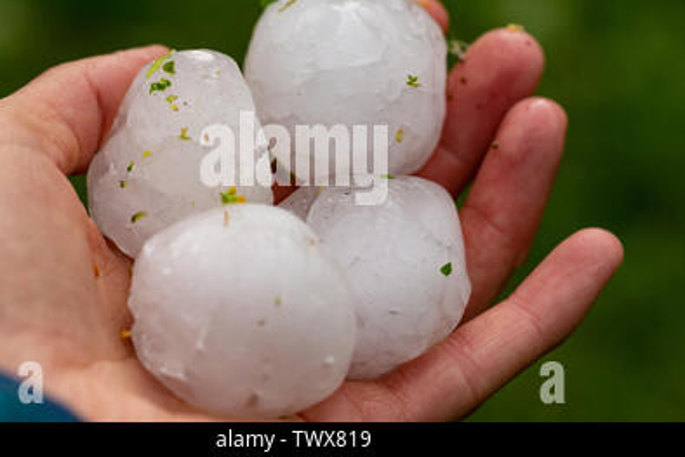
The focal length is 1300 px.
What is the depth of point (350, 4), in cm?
25.6
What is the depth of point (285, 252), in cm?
22.1
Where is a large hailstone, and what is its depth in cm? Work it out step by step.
Location: (242, 311)
Edge pixels: (138, 258), (346, 367)
Size in the image = sqrt((346 - 138)^2 + (367 - 258)^2) = 235 px
Real size: about 4.0 cm
Distance = focal length * real size / size in the image = 1300 * 4.0 / 235 = 22.1 cm
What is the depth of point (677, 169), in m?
0.331
